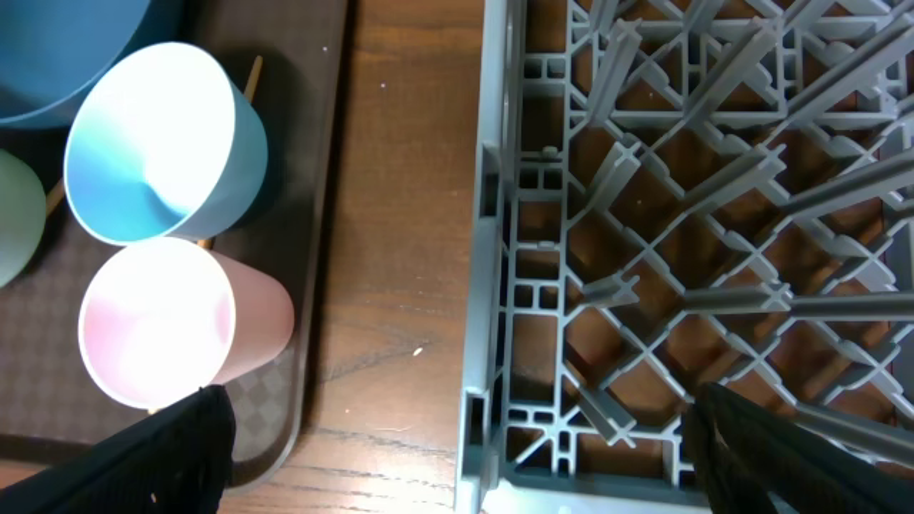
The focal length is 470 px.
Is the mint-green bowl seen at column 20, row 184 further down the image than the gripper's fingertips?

no

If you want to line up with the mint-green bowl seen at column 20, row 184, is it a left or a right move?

left

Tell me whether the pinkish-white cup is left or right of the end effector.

left

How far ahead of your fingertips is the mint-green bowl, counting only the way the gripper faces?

around 8.3 in

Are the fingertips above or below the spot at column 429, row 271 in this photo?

below

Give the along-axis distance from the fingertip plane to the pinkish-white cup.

around 5.8 in

